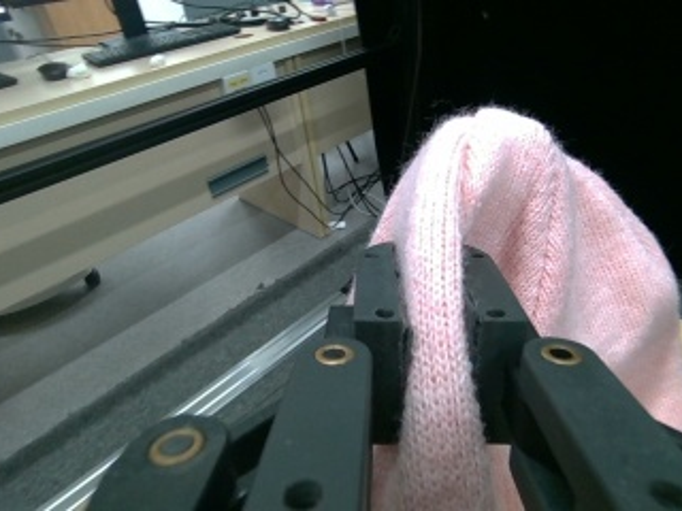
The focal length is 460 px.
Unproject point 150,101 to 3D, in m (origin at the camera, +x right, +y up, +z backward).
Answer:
(-0.456, 0.372, -1.143)

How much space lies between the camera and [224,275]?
5.383 feet

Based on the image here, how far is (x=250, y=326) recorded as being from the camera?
1428mm

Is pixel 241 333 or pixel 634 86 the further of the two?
pixel 241 333

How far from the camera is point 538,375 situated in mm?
65

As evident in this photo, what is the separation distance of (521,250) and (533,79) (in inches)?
47.77

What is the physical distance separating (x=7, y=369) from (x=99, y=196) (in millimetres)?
656

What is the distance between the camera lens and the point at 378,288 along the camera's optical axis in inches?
3.53

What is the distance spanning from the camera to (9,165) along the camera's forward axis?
101.3cm

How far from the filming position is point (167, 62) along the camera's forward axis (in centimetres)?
118.0

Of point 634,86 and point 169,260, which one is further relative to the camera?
point 169,260

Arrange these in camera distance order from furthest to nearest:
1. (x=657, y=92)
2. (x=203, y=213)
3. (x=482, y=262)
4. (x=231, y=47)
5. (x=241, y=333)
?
1. (x=203, y=213)
2. (x=241, y=333)
3. (x=231, y=47)
4. (x=657, y=92)
5. (x=482, y=262)

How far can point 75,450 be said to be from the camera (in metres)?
1.165

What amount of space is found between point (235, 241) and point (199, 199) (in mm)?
449

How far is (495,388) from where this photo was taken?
0.081 meters

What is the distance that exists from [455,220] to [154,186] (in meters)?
1.290

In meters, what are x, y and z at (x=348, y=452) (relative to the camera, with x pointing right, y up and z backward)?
(0.001, -0.023, -0.053)

